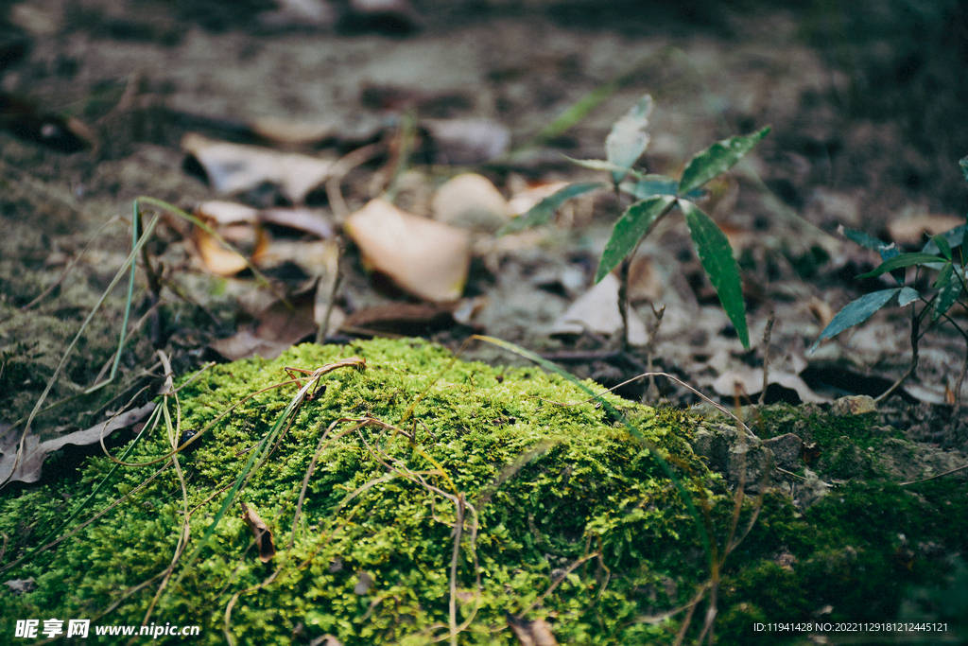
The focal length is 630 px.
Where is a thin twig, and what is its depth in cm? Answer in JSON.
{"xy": [767, 354], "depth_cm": 19.4}
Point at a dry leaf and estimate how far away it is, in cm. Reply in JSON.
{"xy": [256, 166], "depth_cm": 32.5}
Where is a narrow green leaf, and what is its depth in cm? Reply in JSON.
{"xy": [718, 266], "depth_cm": 17.8}
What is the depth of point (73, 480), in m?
0.186
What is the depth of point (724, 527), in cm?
16.6
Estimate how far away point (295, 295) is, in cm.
23.7
